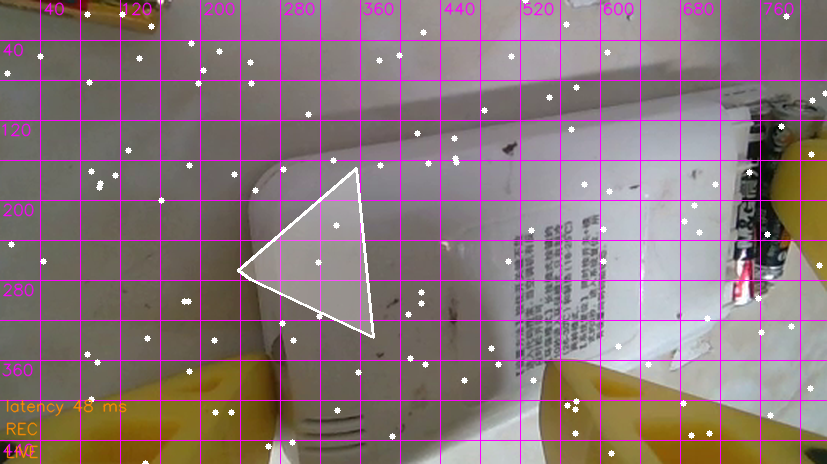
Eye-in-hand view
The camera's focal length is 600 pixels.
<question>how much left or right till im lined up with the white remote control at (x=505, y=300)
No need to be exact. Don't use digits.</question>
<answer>Right by sixteen millimetres.</answer>
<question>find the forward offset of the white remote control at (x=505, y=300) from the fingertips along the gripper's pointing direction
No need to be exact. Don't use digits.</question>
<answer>Eight millimetres.</answer>
